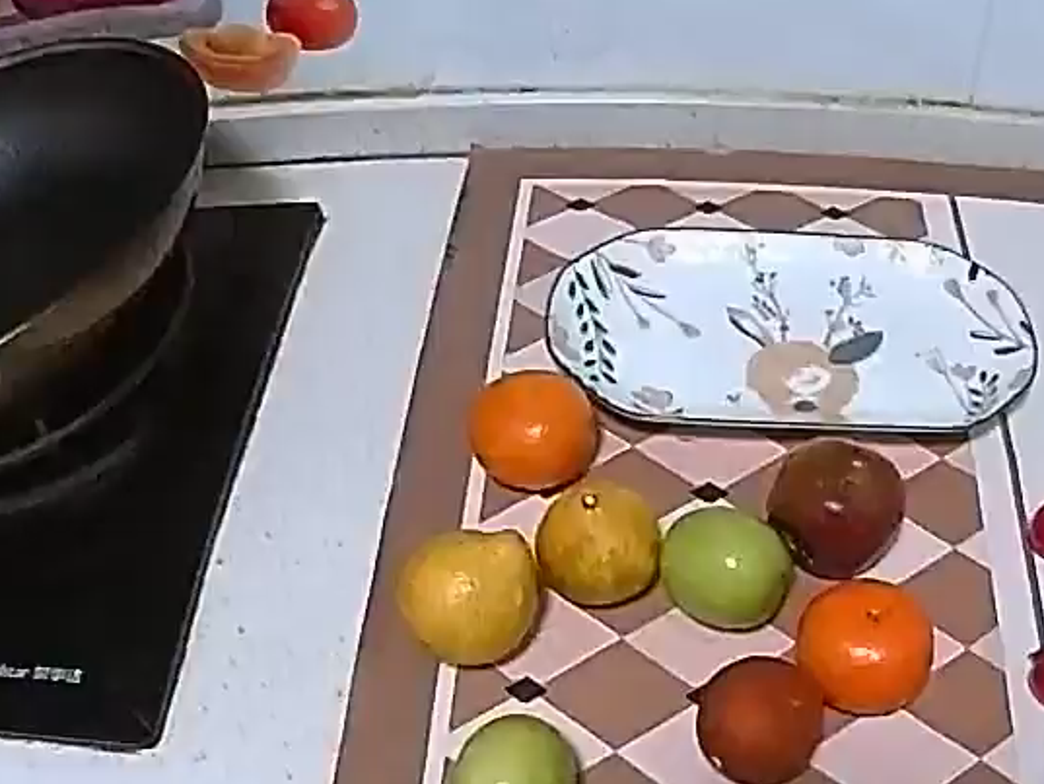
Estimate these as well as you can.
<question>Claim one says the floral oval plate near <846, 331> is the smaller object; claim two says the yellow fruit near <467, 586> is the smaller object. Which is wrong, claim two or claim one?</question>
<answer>claim one</answer>
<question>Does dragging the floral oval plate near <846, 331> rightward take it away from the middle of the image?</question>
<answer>yes</answer>
